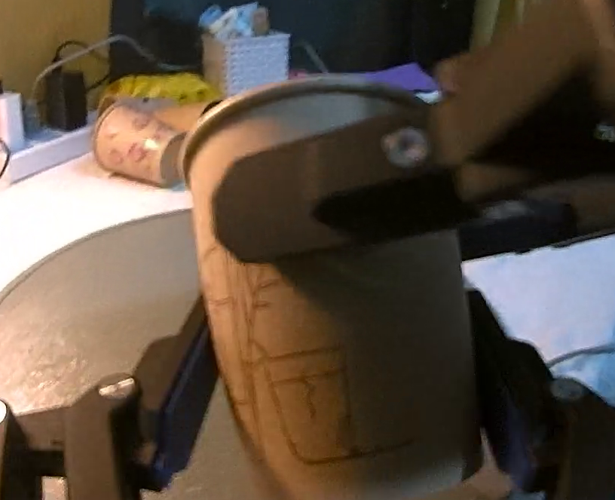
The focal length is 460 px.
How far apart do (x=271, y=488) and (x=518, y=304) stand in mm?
245

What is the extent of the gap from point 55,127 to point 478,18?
1.03m

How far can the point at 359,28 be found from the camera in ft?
3.79

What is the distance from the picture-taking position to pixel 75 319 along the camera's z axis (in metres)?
0.25

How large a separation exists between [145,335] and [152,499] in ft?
0.34

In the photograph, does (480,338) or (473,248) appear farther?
(473,248)

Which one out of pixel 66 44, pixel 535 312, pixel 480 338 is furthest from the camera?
pixel 66 44

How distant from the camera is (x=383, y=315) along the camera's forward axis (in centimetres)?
8.1

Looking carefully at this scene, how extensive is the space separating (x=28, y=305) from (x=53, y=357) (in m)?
0.06

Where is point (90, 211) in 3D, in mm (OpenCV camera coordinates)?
(-189, -28, 371)

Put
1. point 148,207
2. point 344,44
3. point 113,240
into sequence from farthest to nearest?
point 344,44, point 148,207, point 113,240

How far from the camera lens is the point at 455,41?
1089mm

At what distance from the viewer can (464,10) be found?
1.04m

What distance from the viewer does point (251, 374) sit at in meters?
0.09

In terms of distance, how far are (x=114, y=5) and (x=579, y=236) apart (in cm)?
61.2

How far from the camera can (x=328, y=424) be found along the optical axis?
0.260 feet

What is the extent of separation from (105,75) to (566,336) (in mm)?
598

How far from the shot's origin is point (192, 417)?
3.38 inches

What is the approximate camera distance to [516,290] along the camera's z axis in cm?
29.5

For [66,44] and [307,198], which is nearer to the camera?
[307,198]

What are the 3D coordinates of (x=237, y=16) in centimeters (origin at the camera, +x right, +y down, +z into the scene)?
(-10.0, -31.1, 56.2)

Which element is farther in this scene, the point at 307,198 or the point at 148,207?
the point at 148,207

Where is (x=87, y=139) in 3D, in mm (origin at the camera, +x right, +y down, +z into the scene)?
(-262, -122, 492)
